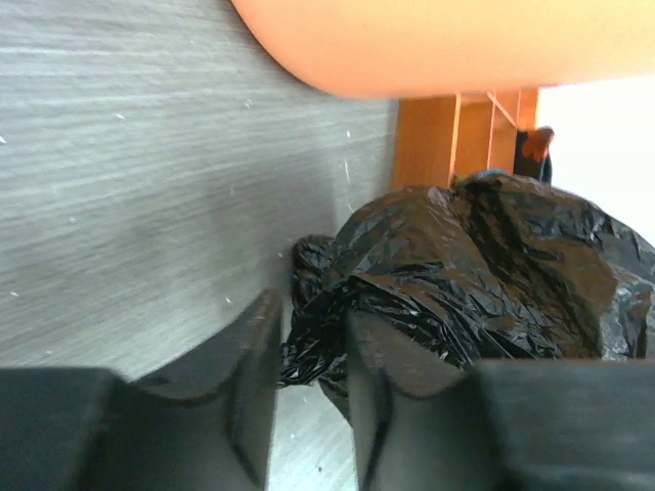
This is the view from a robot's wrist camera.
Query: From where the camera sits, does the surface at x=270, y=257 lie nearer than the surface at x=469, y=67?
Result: no
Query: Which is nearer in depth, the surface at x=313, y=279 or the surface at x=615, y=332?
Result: the surface at x=615, y=332
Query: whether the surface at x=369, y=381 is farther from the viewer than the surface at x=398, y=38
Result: no
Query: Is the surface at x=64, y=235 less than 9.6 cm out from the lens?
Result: no
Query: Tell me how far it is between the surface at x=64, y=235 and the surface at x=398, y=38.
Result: 15.5 cm
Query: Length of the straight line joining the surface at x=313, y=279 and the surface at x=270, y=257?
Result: 2.8 cm
